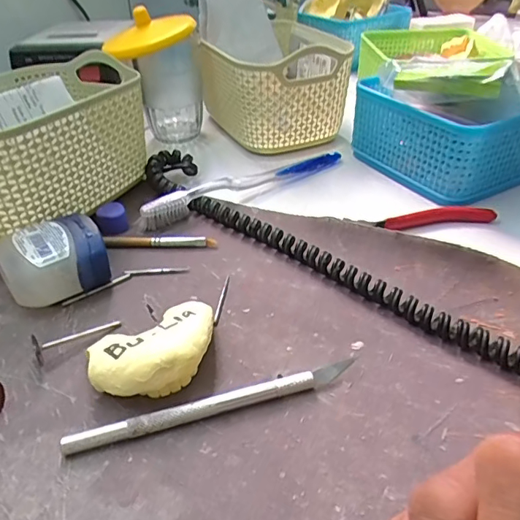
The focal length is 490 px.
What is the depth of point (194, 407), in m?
0.224
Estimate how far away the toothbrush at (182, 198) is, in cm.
39.2
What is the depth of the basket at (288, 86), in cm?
48.5
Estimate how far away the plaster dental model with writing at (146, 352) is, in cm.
24.1
